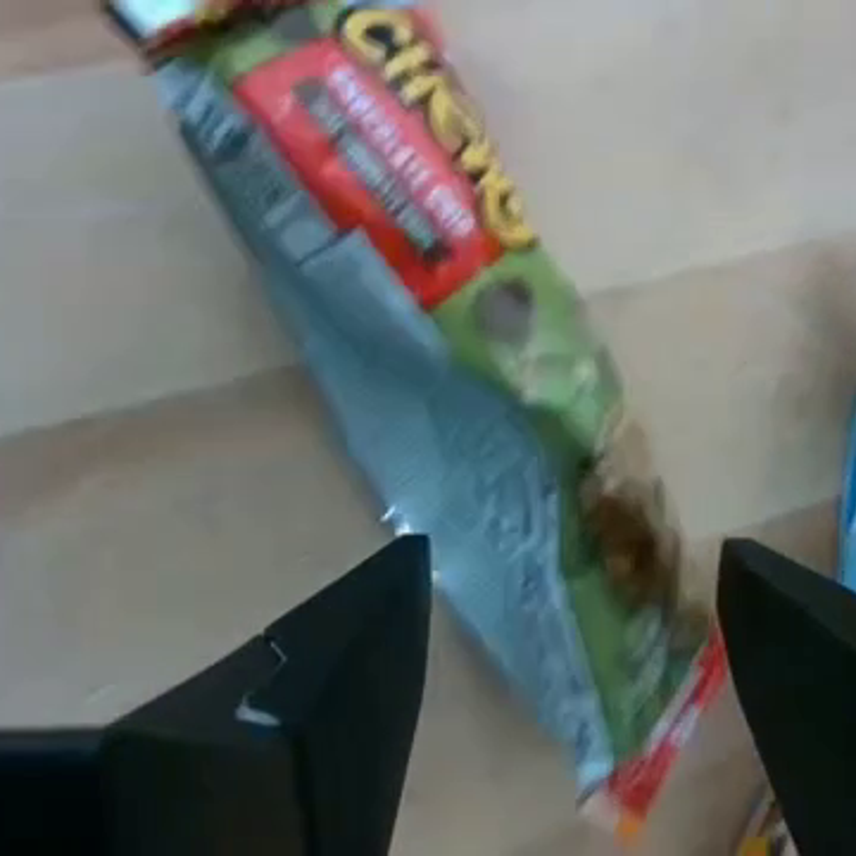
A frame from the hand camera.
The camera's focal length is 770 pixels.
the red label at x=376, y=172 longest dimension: 3.0 cm
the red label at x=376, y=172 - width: 1.4 cm
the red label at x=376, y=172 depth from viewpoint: 8.3 cm
